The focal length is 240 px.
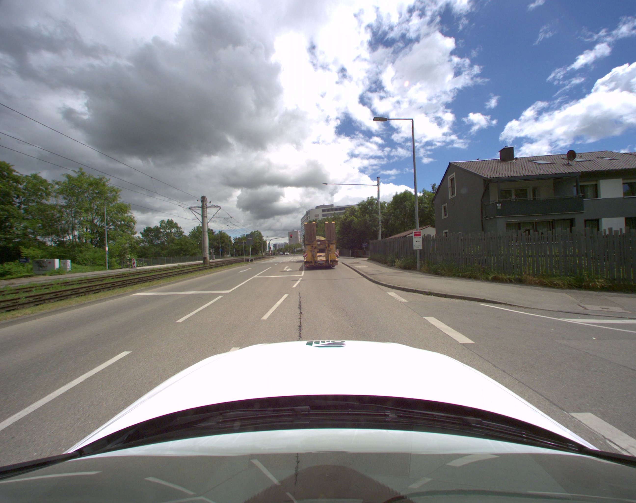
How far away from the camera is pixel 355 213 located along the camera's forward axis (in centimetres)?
4012

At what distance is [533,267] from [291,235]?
64538 mm

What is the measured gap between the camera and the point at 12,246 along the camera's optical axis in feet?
88.2

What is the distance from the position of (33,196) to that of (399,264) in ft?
149

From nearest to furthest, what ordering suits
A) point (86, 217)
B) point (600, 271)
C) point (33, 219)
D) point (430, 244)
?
point (600, 271)
point (430, 244)
point (86, 217)
point (33, 219)

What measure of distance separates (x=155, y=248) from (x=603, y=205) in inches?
3068

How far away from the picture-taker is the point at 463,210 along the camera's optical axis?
20445 millimetres

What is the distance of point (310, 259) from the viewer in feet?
57.0

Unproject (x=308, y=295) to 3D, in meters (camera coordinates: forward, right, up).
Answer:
(7.84, -0.45, -1.49)

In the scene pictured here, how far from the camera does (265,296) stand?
26.1 feet

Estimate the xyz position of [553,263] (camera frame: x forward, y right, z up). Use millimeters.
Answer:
(8491, 8246, -469)

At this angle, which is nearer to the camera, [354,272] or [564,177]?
[354,272]

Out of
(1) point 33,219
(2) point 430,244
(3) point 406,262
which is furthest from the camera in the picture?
(1) point 33,219

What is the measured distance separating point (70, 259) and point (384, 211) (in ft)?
128

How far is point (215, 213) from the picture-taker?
1171 inches

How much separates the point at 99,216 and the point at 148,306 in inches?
1428

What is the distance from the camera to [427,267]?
39.7ft

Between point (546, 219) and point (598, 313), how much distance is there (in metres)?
14.0

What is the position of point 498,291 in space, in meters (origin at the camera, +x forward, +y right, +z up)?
(7.62, 5.64, -1.29)

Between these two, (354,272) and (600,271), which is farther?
(354,272)

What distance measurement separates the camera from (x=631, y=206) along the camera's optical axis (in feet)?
53.9

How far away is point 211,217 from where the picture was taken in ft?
97.2
